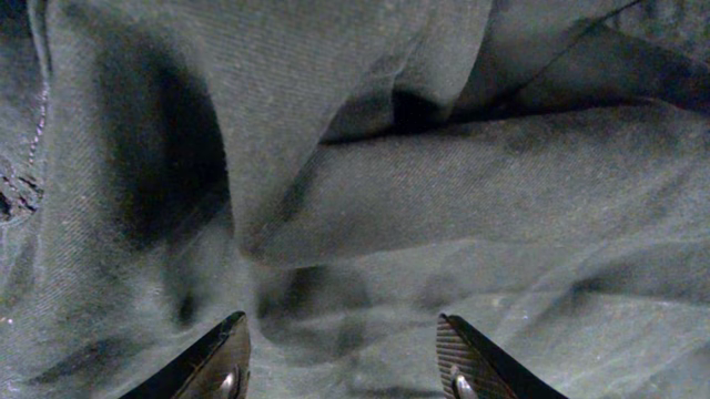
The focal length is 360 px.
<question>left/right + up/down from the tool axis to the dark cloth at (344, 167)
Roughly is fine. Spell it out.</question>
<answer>zero centimetres left, four centimetres up</answer>
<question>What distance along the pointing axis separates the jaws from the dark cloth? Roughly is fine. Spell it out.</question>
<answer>two centimetres</answer>
